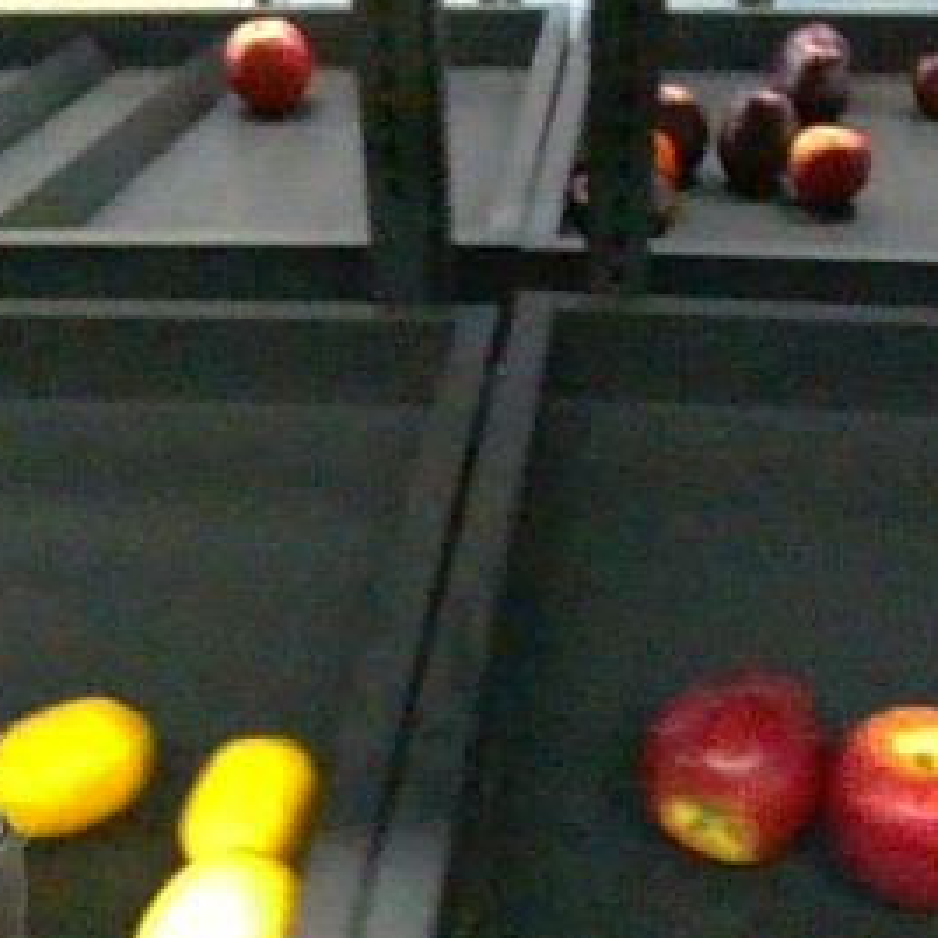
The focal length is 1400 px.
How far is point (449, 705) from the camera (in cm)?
59.2
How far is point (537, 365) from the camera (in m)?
0.868
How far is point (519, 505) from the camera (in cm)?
74.5
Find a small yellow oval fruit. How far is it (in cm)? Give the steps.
Position in the image: (64, 768)
Endpoints: (64, 701), (64, 834)
Apparent size = 834 - 701 = 133 px
Real size ≈ 6.5 cm
Depth = focal length * real size / apparent size = 1400 * 6.5 / 133 = 68.4 cm
